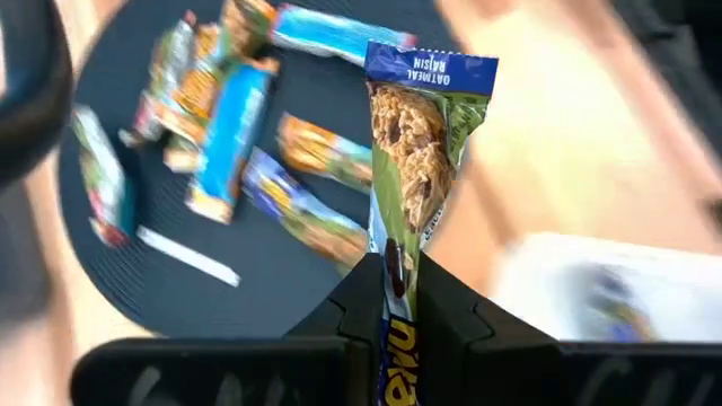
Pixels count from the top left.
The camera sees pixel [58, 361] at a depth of 12.0 inches.
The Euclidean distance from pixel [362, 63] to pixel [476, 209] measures 5.3 inches.
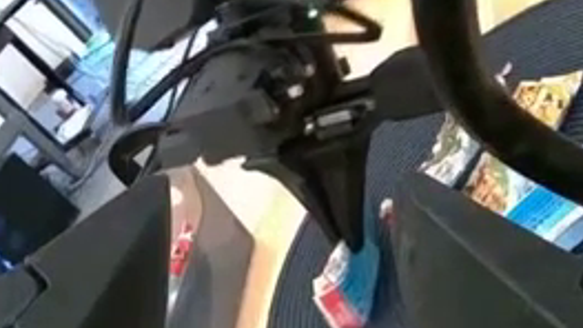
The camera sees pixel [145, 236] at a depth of 3.3 inches.
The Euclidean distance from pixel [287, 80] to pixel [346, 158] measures 2.7 inches.
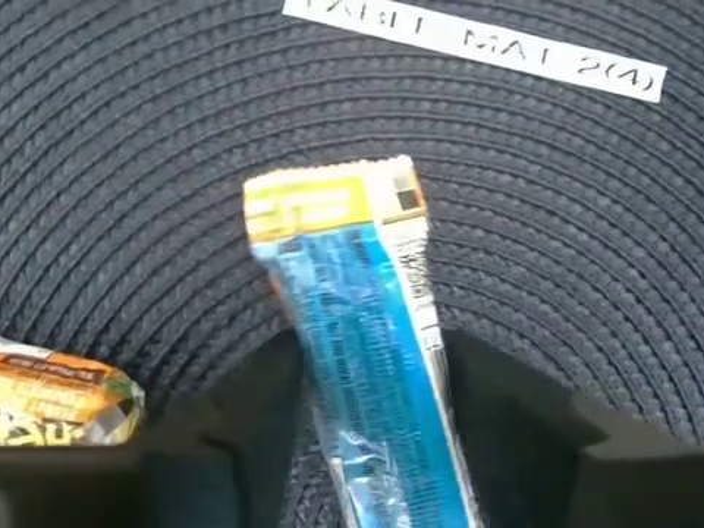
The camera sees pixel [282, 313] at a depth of 4.7 inches.
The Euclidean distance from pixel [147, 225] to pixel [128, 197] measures 0.3 inches.
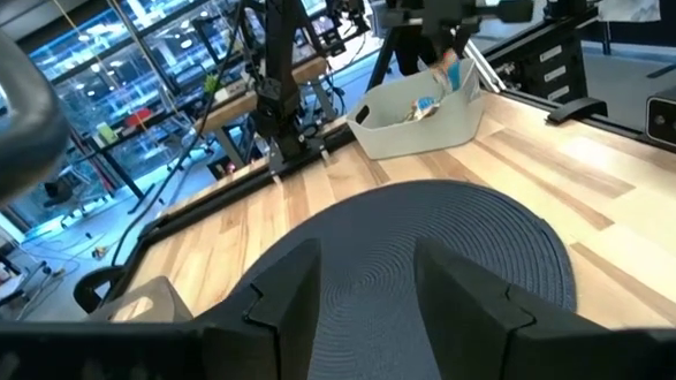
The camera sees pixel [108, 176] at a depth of 167.0 inches.
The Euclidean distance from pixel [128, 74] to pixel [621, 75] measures 170.2 inches.
